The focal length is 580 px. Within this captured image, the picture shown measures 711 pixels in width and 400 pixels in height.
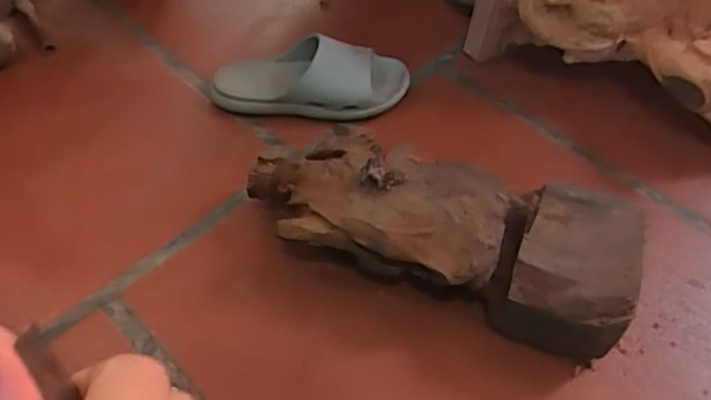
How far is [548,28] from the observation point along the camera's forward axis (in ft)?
2.317

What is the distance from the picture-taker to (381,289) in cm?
58.4

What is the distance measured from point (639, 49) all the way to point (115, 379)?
70.3cm

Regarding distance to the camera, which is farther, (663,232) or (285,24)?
(285,24)

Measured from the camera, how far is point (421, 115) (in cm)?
73.9

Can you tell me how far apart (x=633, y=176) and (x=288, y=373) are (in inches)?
17.98

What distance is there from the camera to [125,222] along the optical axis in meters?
0.626

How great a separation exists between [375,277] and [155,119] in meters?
0.355

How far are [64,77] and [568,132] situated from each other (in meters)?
0.667

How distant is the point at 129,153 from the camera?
0.686 meters

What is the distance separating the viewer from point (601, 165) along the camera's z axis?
2.265ft

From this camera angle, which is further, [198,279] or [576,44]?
[576,44]

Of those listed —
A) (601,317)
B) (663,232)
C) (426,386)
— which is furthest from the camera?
(663,232)

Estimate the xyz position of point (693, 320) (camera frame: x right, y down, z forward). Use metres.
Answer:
(0.327, 0.117, 0.560)

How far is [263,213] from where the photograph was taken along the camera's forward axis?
636mm

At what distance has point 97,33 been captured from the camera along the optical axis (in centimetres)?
85.4

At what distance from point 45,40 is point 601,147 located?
748 millimetres

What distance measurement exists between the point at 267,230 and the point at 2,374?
0.478m

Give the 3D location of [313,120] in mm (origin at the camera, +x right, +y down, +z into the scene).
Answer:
(-53, -99, 726)

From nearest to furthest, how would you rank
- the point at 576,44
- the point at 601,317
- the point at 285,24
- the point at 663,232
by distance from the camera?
the point at 601,317
the point at 663,232
the point at 576,44
the point at 285,24

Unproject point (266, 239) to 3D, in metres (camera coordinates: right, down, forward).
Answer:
(-0.092, 0.041, 0.604)

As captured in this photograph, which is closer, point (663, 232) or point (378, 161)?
point (378, 161)

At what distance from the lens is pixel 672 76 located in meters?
0.666
